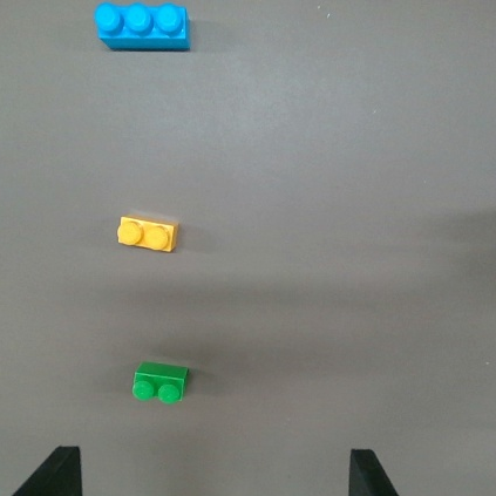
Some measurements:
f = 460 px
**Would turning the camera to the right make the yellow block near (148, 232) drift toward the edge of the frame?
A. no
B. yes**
B. yes

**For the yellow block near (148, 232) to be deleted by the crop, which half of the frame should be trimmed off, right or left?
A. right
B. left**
B. left

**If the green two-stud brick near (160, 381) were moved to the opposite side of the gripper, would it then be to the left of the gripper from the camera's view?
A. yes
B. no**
B. no

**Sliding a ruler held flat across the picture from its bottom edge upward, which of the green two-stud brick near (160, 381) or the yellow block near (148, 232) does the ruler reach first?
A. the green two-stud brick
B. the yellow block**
A. the green two-stud brick

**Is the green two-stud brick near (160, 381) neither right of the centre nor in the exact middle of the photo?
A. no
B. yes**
B. yes

